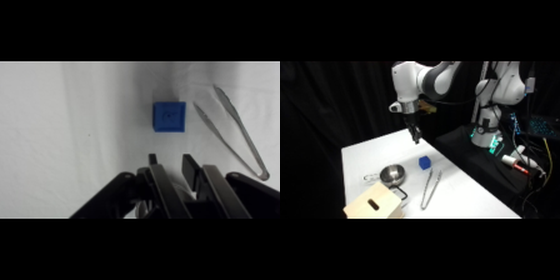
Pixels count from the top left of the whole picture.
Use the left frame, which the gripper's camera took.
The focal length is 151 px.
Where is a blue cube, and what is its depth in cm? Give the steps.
Pixel: (169, 116)
Endpoints: (153, 116), (184, 116)
Apparent span = 184 - 153 = 31 px
Actual span ≈ 5.8 cm
Depth = focal length · actual span / apparent span = 151 · 5.8 / 31 = 28.3 cm
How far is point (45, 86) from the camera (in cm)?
31.9
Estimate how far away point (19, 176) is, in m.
0.362
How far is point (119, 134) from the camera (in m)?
0.338
